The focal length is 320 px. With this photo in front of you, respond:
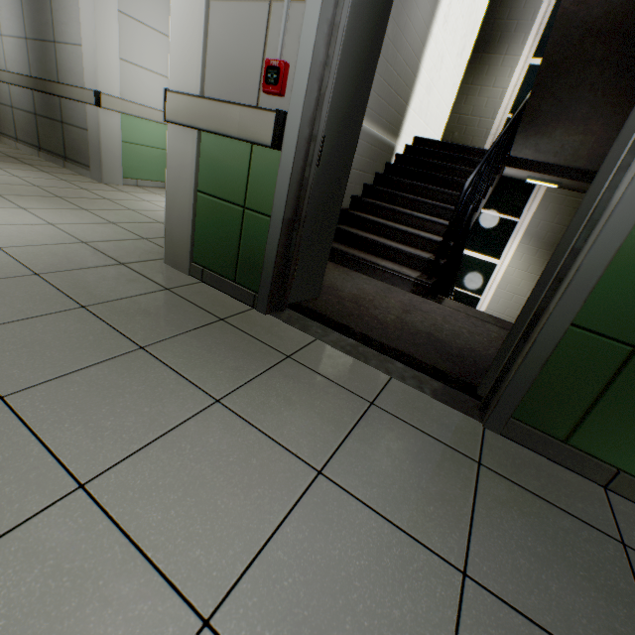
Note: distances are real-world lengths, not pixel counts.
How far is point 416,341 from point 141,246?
7.78 feet

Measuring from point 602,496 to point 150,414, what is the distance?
6.07 feet

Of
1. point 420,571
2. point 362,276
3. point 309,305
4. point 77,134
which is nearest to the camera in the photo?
point 420,571

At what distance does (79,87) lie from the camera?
4297 millimetres

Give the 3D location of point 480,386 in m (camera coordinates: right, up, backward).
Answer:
(0.91, -0.39, -1.77)

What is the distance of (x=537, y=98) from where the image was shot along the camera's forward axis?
374cm

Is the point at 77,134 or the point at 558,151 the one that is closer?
the point at 558,151

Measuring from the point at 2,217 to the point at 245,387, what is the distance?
272cm

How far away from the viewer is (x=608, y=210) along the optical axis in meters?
1.16

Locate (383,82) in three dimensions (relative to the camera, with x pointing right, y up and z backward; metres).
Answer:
(0.78, 2.79, -3.78)

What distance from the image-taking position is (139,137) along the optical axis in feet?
15.9

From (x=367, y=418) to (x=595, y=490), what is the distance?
100 cm

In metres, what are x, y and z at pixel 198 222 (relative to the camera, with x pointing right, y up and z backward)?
(-0.83, 0.66, -2.21)

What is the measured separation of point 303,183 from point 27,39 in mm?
6069

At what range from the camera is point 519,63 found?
18.8 feet

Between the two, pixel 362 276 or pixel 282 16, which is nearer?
pixel 282 16

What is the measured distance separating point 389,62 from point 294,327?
3609 millimetres

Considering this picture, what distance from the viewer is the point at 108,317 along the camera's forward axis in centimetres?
166

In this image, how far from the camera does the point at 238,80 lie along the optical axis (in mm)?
1768

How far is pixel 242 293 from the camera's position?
84.7 inches

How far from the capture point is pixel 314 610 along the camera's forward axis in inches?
30.0

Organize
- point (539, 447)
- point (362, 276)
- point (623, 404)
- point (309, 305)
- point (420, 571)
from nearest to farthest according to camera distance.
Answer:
point (420, 571) → point (623, 404) → point (539, 447) → point (309, 305) → point (362, 276)

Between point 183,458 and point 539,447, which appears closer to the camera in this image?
point 183,458
